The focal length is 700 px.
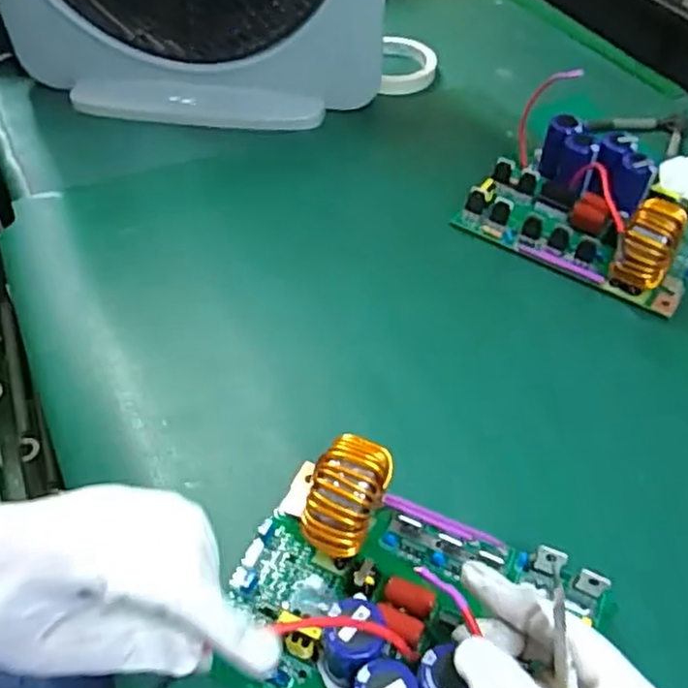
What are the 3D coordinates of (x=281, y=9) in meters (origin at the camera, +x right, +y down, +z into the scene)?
(-0.057, -0.307, 0.655)

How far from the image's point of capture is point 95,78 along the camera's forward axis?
724mm

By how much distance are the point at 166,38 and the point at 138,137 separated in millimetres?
97

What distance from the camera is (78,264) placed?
575 mm

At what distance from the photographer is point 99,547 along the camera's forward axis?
275 mm

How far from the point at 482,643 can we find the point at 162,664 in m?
0.13

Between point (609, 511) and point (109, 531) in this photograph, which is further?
point (609, 511)

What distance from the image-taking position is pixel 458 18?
2.941ft

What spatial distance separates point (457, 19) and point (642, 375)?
1.922 ft

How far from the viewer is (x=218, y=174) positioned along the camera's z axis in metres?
0.66

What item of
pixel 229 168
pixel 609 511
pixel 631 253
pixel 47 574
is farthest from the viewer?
pixel 229 168

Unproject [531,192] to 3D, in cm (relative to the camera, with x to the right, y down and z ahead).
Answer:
(16.6, -13.3, 61.9)

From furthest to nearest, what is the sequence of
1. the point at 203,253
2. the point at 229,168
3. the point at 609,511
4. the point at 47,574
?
the point at 229,168 → the point at 203,253 → the point at 609,511 → the point at 47,574

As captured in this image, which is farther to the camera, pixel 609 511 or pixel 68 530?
pixel 609 511

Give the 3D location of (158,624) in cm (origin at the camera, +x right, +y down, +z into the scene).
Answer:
(-7.7, 11.6, 28.3)

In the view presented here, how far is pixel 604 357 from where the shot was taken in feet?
1.69

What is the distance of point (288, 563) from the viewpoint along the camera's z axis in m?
0.40

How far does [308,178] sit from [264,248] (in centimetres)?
9.7

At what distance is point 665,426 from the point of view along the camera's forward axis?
476 mm

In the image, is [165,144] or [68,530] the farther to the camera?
[165,144]

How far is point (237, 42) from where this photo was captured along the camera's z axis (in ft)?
2.23

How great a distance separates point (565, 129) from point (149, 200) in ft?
1.21

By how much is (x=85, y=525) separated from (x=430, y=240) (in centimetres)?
40.0
